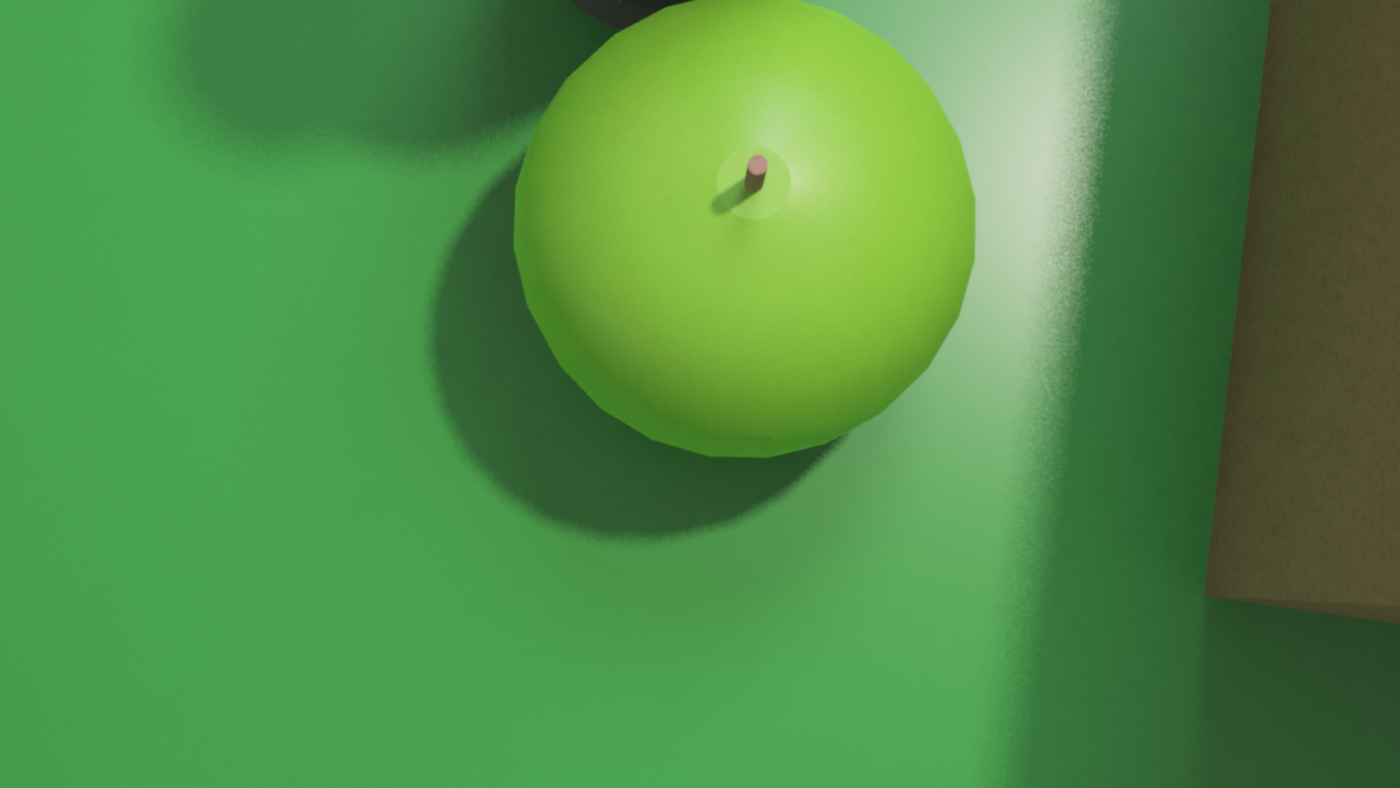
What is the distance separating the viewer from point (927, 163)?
0.766ft

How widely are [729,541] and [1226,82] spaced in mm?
111

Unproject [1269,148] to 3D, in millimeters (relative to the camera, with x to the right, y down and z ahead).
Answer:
(90, -39, 280)

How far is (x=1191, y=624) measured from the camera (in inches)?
11.04

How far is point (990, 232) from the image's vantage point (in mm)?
286

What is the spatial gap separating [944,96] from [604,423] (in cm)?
7.7

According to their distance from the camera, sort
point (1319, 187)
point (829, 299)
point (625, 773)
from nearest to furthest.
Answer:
point (829, 299), point (1319, 187), point (625, 773)

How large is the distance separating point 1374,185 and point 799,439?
0.083m

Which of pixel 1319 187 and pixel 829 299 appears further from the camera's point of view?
pixel 1319 187

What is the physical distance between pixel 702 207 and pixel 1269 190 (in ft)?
0.341

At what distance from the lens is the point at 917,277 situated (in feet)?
0.763

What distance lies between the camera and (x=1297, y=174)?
0.265 metres

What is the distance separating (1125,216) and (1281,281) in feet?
0.101

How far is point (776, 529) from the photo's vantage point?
28.1 cm

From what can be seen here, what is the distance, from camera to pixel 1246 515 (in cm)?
26.6

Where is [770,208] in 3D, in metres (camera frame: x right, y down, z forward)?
(0.009, -0.024, 0.224)

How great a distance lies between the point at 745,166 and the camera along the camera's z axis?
225mm

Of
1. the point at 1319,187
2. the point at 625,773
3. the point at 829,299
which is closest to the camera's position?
the point at 829,299

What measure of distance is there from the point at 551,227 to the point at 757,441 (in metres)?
0.041

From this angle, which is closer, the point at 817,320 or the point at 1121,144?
the point at 817,320

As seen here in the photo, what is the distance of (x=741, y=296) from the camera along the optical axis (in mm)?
225

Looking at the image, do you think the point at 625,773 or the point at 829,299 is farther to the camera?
the point at 625,773

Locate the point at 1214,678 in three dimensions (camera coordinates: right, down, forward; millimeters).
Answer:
(82, 45, 280)
